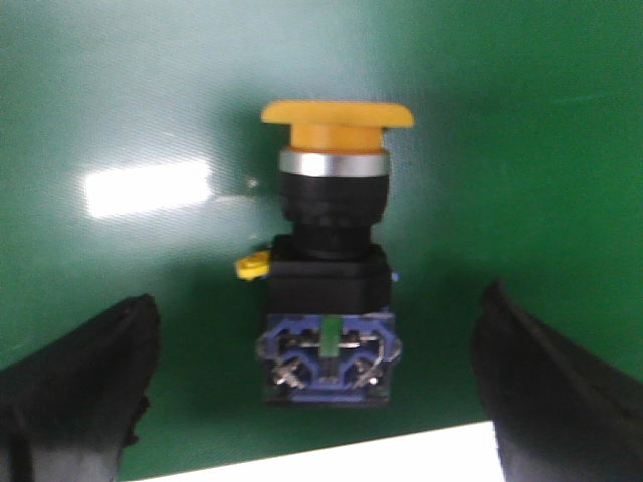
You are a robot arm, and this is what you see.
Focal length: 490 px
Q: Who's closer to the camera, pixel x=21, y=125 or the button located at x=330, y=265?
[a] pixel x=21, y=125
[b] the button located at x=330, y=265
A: b
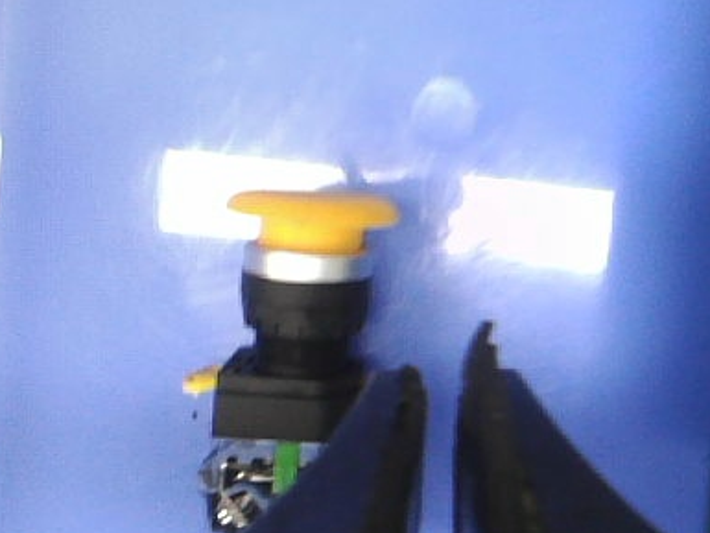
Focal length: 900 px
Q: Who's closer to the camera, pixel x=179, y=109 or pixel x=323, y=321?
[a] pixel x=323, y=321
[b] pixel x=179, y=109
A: a
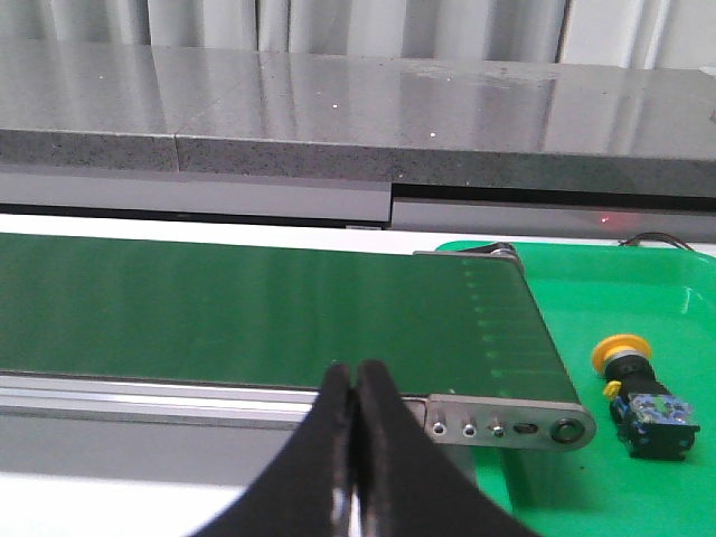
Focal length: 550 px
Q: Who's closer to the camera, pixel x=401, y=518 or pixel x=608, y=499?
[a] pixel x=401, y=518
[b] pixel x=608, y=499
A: a
